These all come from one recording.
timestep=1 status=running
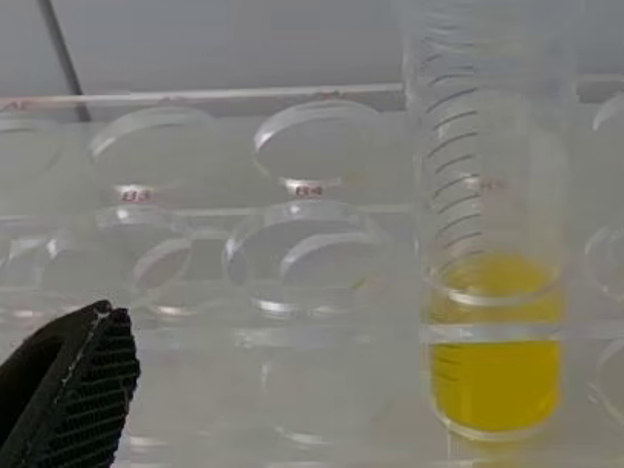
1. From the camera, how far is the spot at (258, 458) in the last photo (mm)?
about 237mm
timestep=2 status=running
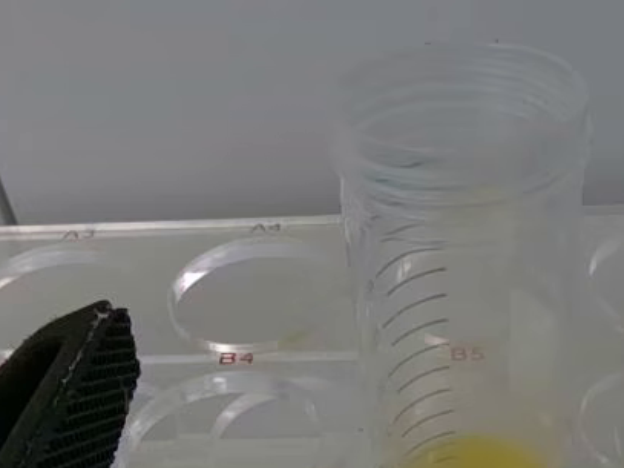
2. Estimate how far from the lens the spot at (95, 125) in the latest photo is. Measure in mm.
about 316mm
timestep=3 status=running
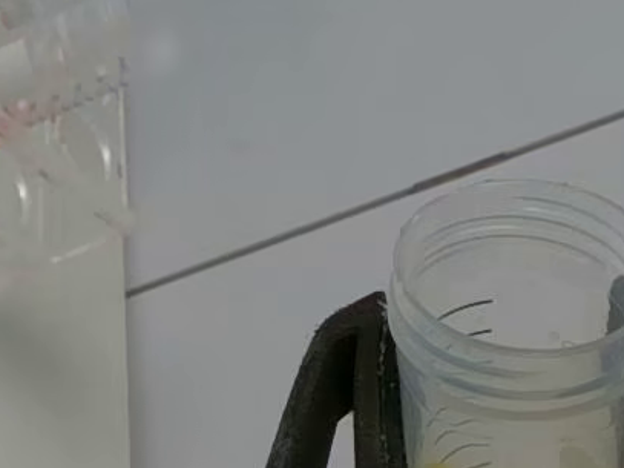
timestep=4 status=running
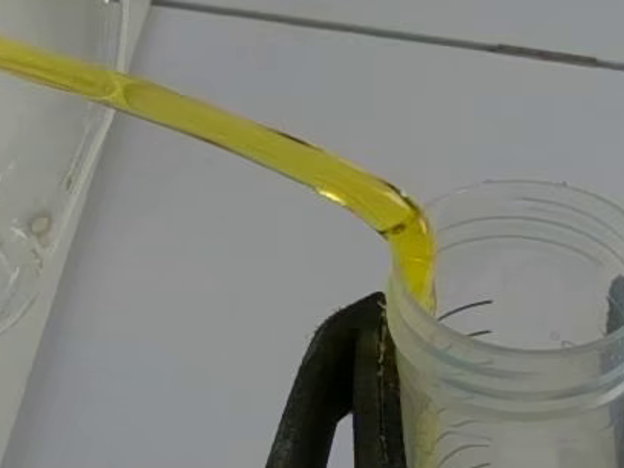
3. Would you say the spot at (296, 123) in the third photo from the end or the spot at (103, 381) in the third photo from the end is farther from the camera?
the spot at (296, 123) in the third photo from the end
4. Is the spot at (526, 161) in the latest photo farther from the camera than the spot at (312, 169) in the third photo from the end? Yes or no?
yes
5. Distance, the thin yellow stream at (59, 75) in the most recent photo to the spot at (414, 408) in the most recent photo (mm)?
about 265mm
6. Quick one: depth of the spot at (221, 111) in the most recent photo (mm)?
about 437mm
